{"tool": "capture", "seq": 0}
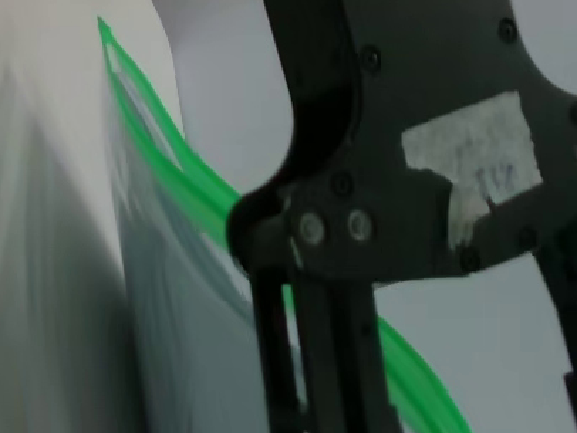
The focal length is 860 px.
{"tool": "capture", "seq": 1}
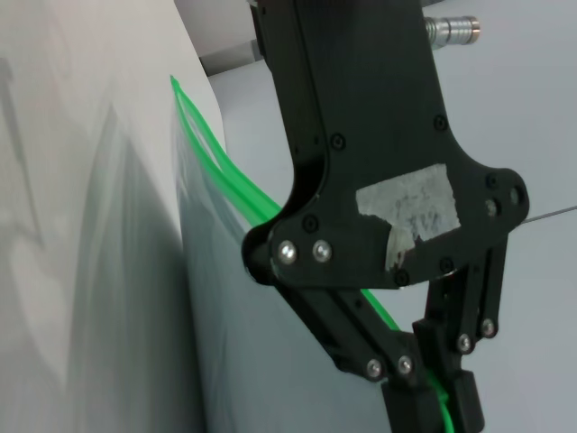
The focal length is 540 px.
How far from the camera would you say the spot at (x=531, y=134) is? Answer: 59.1 cm
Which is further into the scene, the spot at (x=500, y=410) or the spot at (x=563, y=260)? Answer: The spot at (x=563, y=260)
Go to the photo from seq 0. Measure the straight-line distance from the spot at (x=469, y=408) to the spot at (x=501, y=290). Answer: 7.7 cm
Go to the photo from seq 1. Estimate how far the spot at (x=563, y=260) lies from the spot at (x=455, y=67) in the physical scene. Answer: 29.4 cm
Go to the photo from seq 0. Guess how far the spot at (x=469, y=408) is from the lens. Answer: 48.2 cm
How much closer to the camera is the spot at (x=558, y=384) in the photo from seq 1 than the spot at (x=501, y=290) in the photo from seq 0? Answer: 8.4 cm
